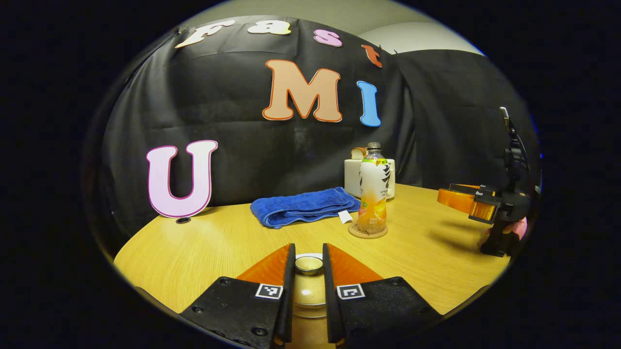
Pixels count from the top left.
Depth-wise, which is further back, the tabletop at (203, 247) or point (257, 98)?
point (257, 98)
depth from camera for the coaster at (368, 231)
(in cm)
~30.0 centimeters
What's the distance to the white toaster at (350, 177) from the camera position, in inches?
~25.7 inches
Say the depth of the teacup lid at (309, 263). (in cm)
~12.4 centimeters
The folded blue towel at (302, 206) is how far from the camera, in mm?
~456 millimeters
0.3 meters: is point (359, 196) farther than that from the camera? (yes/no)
yes
